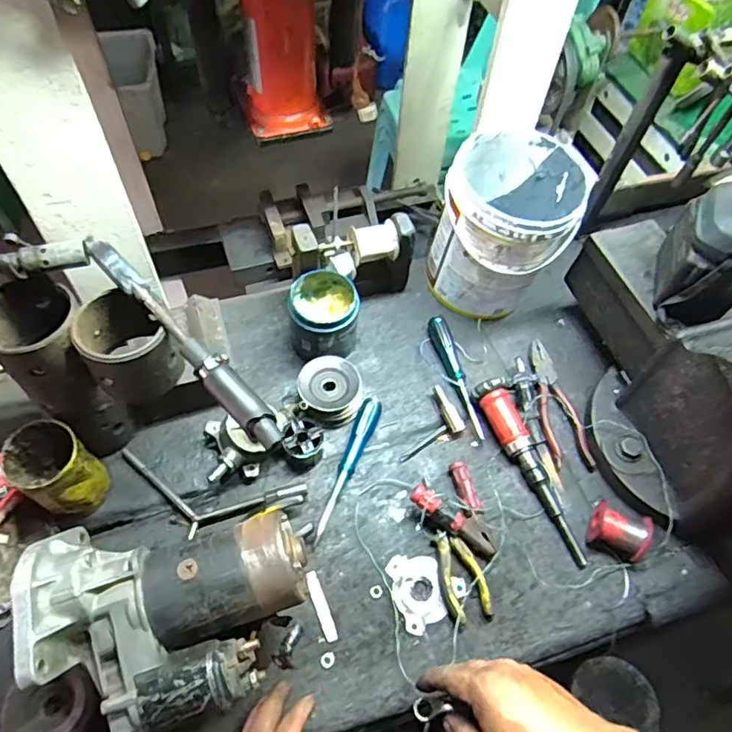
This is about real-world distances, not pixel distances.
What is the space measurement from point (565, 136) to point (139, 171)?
864 mm

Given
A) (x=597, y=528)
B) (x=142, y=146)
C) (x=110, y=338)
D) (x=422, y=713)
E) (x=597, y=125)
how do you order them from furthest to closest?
(x=142, y=146) → (x=597, y=125) → (x=597, y=528) → (x=110, y=338) → (x=422, y=713)

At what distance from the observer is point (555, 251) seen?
73.4 centimetres

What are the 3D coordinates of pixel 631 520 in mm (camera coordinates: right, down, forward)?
(320, 186, 666)

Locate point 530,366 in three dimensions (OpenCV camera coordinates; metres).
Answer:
(0.234, 0.001, 0.790)

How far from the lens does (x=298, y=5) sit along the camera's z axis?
2.406 ft

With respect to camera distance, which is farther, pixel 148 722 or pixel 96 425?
pixel 96 425

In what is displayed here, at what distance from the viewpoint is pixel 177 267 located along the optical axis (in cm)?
130.6

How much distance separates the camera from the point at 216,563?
17.18 inches

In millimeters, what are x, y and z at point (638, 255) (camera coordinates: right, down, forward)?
(351, -142, 718)

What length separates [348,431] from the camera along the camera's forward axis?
0.719 m

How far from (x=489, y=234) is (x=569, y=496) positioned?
0.343 m

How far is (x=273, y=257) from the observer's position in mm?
1073

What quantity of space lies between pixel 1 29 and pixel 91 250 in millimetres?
259

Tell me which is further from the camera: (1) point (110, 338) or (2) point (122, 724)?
(1) point (110, 338)

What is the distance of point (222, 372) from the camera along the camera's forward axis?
0.491m

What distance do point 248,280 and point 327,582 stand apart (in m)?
0.641

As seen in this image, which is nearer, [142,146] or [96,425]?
[96,425]

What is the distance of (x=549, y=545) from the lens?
665 mm

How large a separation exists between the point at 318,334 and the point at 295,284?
73 millimetres

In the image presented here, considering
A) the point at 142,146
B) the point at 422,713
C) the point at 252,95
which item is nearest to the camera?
the point at 422,713

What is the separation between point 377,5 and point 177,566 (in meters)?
2.473

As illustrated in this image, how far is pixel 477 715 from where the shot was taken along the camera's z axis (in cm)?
43.8
